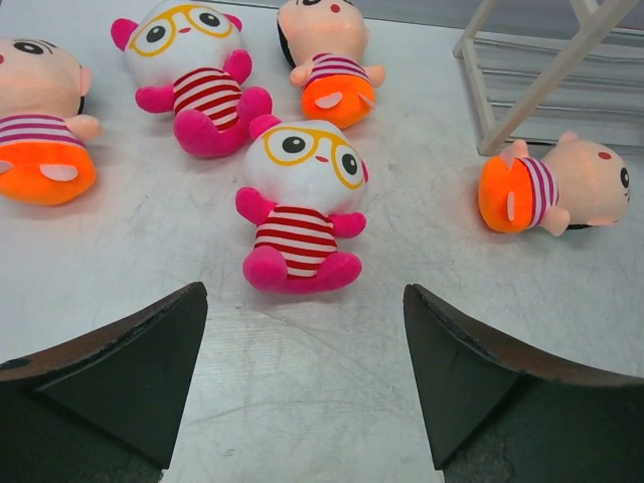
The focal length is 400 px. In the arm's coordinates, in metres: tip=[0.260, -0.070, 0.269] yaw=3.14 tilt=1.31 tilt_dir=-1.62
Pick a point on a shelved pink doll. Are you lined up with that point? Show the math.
Shelved pink doll: pixel (188, 60)
Going straight down, the gripper lands at: (271, 368)
Offset right in the picture ~ -0.108 m
Offset up in the picture ~ 0.298 m
Picture right, in the arm's axes = (cos(yaw), sin(yaw)) = (cos(3.14), sin(3.14)) = (-1.000, 0.002)
Picture up, in the arm's axes = (-sin(yaw), cos(yaw)) = (-0.002, -1.000)
Move = offset right * picture right + offset up * picture up = -0.108 * (-1.000, 0.002) + 0.298 * (-0.002, -1.000) = (0.107, -0.298) m
Target = tip + move = (0.260, -0.070) + (0.107, -0.298) = (0.367, -0.368) m
Length of the move = sqrt(0.107**2 + (-0.298)**2) = 0.317 m
Lined up (within 0.02 m)? 0.317 >= 0.02, so no
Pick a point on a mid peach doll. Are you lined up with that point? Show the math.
Mid peach doll: pixel (47, 170)
Going straight down, the gripper lands at: (271, 368)
Offset right in the picture ~ -0.214 m
Offset up in the picture ~ 0.158 m
Picture right, in the arm's axes = (cos(yaw), sin(yaw)) = (cos(3.14), sin(3.14)) = (-1.000, 0.002)
Picture up, in the arm's axes = (-sin(yaw), cos(yaw)) = (-0.002, -1.000)
Move = offset right * picture right + offset up * picture up = -0.214 * (-1.000, 0.002) + 0.158 * (-0.002, -1.000) = (0.214, -0.158) m
Target = tip + move = (0.260, -0.070) + (0.214, -0.158) = (0.474, -0.228) m
Length of the move = sqrt(0.214**2 + (-0.158)**2) = 0.266 m
Lined up (within 0.02 m)? 0.266 >= 0.02, so no
